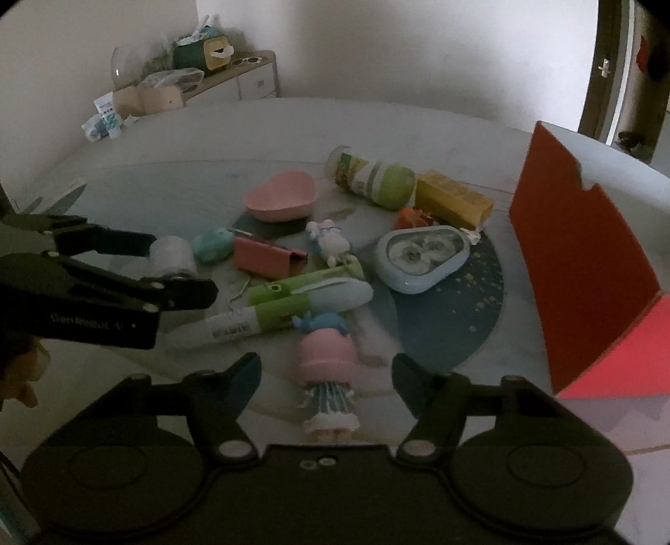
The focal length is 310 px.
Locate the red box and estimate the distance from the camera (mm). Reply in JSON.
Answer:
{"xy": [586, 260], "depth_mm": 126}

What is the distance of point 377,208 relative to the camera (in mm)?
256

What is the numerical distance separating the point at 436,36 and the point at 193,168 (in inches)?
37.23

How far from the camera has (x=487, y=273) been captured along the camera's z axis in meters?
0.207

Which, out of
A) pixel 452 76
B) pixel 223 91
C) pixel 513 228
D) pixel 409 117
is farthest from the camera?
pixel 452 76

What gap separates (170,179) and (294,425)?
336mm

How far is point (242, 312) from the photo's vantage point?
168 mm

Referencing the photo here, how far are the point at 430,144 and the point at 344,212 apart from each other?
0.213 meters

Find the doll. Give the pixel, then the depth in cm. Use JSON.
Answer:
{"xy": [328, 377], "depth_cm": 14.6}

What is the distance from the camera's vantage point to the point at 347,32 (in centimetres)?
80.6

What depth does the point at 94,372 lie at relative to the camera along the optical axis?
0.542ft

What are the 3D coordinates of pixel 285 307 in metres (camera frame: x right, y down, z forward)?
(-0.024, 0.010, 0.172)

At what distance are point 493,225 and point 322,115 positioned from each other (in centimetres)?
33.5

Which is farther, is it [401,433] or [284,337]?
[284,337]

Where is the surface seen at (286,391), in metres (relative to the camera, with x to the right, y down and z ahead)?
(-0.022, 0.054, 0.158)

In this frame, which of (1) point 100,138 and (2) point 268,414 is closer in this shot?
(2) point 268,414

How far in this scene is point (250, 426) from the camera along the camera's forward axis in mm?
145

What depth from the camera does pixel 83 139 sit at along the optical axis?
21.44 inches

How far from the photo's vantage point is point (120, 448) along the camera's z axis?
4.8cm
